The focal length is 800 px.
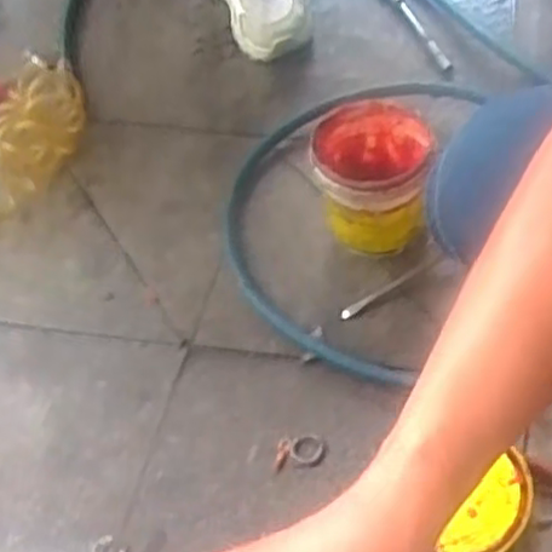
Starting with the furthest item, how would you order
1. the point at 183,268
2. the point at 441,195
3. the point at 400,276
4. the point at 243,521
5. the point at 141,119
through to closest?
the point at 141,119
the point at 183,268
the point at 400,276
the point at 243,521
the point at 441,195

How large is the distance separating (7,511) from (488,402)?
1.879ft

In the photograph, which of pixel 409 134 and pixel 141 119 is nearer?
pixel 409 134

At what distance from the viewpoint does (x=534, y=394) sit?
319mm

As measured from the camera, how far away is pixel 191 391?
81.4cm

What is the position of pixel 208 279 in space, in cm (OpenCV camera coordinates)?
(-7.2, 0.6, 92.1)

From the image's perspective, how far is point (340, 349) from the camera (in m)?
0.78

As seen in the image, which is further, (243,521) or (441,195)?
(243,521)

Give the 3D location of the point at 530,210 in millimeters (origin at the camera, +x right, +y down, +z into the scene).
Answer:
(109, -28, 337)

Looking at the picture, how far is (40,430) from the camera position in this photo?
31.70 inches

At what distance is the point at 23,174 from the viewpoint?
0.96 meters

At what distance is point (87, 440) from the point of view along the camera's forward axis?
0.79 meters

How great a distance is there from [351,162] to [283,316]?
0.19m

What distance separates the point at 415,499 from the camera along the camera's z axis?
0.30 meters

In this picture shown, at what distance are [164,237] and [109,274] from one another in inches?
3.05

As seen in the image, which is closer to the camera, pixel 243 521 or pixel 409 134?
pixel 243 521

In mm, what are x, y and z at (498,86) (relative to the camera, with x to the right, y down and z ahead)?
(275, -231, 995)

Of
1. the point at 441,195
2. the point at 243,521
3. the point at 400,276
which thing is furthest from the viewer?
the point at 400,276

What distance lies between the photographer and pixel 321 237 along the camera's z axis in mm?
907

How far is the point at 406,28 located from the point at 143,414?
58.9 cm

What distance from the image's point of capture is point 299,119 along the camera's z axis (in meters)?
1.04

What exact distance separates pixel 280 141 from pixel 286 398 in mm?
366

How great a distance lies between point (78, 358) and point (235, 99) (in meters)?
0.38
